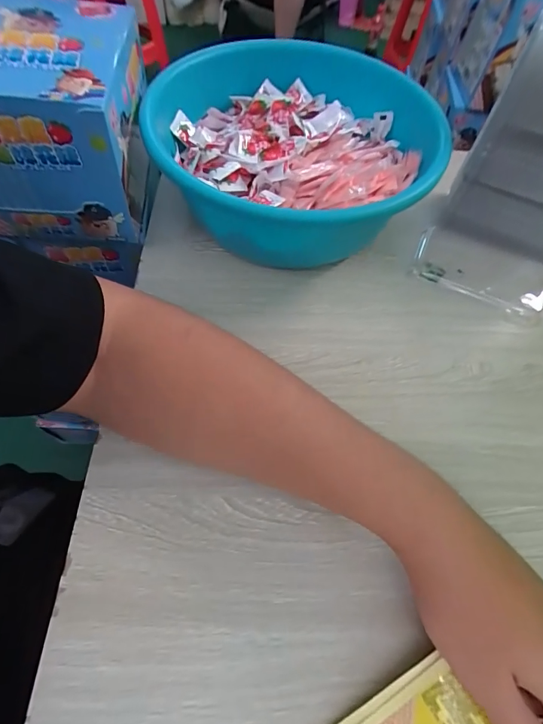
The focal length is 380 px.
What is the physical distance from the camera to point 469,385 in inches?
13.21

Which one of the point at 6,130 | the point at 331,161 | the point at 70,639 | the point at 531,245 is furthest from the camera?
the point at 531,245

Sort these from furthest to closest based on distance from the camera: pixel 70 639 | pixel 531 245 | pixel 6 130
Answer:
pixel 531 245 → pixel 6 130 → pixel 70 639

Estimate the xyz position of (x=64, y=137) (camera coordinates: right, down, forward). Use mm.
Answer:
(-158, -170, 289)

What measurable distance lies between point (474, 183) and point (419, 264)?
85mm

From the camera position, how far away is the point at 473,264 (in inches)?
15.62

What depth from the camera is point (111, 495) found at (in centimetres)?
27.5

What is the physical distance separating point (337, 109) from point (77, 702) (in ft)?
1.693

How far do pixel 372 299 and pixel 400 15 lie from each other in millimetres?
1290

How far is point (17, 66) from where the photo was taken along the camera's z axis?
0.908ft

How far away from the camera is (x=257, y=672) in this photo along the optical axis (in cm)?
23.0

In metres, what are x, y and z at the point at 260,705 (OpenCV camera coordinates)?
(-0.006, 0.201, 0.222)

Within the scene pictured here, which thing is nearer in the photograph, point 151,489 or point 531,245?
point 151,489

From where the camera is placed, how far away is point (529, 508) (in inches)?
11.32

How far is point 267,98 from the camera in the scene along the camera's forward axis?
392mm

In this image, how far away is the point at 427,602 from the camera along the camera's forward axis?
19.5 centimetres

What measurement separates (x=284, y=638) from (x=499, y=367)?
0.283 metres

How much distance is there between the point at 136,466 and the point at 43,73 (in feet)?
0.975

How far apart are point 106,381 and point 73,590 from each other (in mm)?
135

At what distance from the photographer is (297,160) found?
36.4 centimetres

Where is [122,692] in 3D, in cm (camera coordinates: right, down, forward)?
(-8.7, 19.2, 22.1)

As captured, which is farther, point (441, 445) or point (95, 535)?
point (441, 445)

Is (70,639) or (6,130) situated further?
(6,130)
